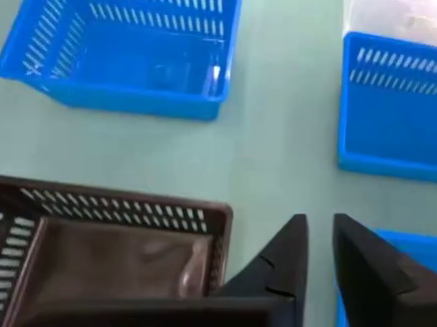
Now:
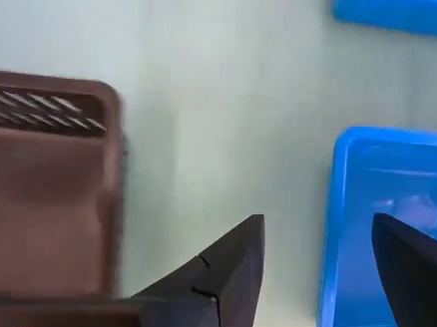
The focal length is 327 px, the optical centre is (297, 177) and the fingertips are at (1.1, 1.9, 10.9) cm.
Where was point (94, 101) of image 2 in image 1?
[220, 213]
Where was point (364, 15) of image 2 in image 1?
[357, 167]
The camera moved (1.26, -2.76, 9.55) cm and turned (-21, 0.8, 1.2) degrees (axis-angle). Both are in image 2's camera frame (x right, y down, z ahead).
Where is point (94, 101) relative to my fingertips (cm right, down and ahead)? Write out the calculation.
In image 1: (220, 213)
Lens distortion: small
Without the rotation = (220, 213) rotated by (21, -0.8, -1.2) degrees = (212, 93)
Disparity in x = 212 - 94 = 118 px
Pixels from centre = 212 - 297 = -85 px
Depth = (focal length * move right - pixels from centre * move ahead) / disparity = (327 * 1.26 - (-85) * 9.55) / 118 = (412.02 - (-811.75)) / 118 = 1223.77 / 118 = 10.4 cm
Right of the camera = (x - centre x) * depth / focal length = (94 - 297) * 10.4 / 327 = -6.5 cm
Down from the camera = (y - centre y) * depth / focal length = (101 - 177) * 10.4 / 327 = -2.4 cm
Offset = (right, down, depth) - fingertips = (-6.5, -2.4, 10.4) - (1.1, 1.9, 10.9) = (-7.6, -4.3, -0.5) cm
If I closed now, would that point be between the fingertips? no
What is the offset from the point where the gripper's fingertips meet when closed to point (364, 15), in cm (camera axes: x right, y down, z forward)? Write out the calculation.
In image 1: (357, 167)
Lens distortion: small, but there's too little parallax to triangulate reliably
Depth ~ 15.7 cm
Right of the camera = (x - centre x) * depth / focal length = (364 - 297) * 15.7 / 327 = 3.2 cm
Down from the camera = (y - centre y) * depth / focal length = (15 - 177) * 15.7 / 327 = -7.8 cm
Offset = (right, down, depth) - fingertips = (3.2, -7.8, 15.7) - (1.1, 1.9, 10.9) = (2.1, -9.7, 4.8) cm
If I closed now, would that point be between the fingertips? no
